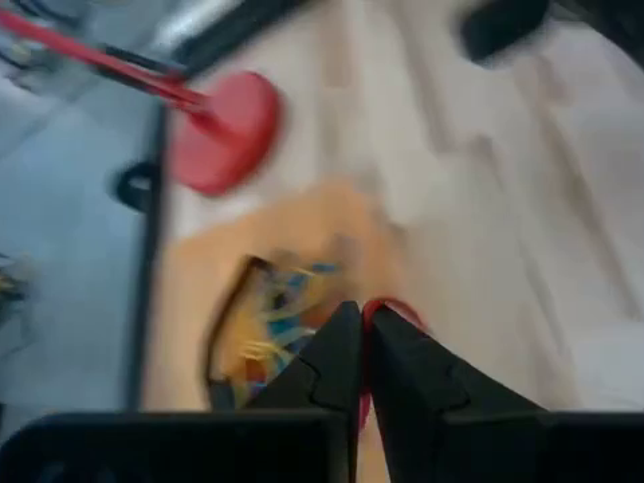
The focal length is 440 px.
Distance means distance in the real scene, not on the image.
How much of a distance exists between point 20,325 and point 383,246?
2.745 m

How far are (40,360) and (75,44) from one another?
7.418ft

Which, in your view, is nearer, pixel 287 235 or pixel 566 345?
pixel 566 345

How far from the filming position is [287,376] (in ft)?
0.223

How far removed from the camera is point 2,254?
2.864m

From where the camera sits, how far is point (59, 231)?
2.553m

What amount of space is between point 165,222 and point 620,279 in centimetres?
43.3

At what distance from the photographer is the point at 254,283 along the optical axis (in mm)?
386

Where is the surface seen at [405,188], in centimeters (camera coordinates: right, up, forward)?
(6.5, 4.1, 34.0)

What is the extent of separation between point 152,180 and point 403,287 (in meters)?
0.349

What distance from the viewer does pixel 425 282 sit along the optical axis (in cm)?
30.4

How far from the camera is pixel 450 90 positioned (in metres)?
0.350

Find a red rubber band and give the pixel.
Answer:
(381, 302)

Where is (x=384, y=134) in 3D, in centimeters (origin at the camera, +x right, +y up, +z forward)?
(5.3, 9.1, 37.1)

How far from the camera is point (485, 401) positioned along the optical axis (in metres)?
0.060

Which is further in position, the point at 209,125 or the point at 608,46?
the point at 209,125

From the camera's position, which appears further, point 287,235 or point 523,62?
point 287,235

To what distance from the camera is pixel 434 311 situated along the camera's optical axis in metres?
0.293
